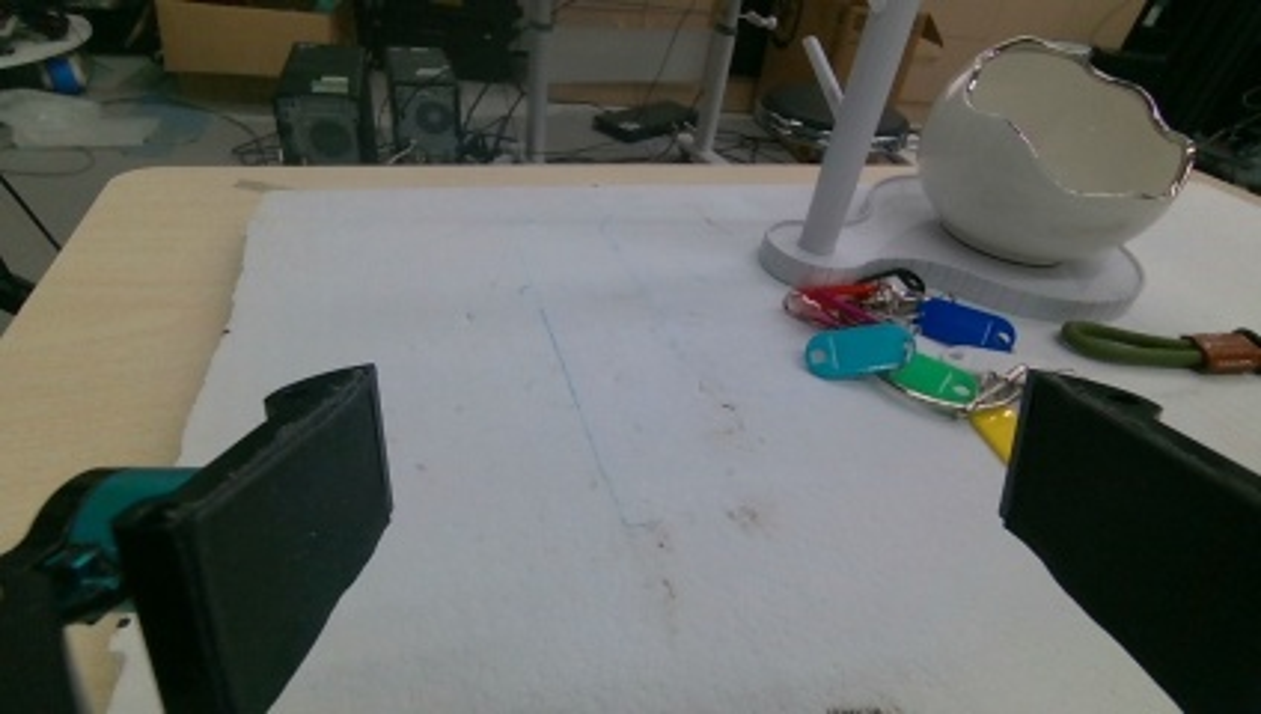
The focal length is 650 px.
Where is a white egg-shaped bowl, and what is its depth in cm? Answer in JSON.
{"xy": [1000, 159], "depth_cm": 33.5}
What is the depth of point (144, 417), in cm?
24.5
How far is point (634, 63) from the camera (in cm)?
191.5
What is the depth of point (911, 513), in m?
0.233
